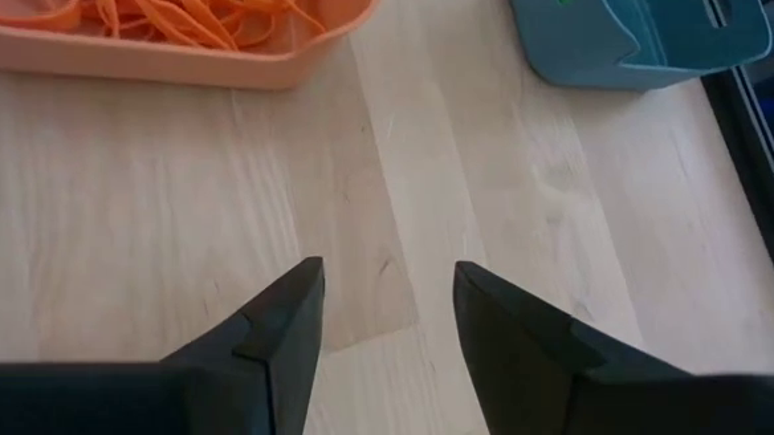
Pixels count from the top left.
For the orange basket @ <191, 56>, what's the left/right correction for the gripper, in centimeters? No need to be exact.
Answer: left: 6
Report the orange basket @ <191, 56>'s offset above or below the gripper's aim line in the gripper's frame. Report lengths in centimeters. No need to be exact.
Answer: up: 5
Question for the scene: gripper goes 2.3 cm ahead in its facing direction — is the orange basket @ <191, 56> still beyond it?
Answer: yes
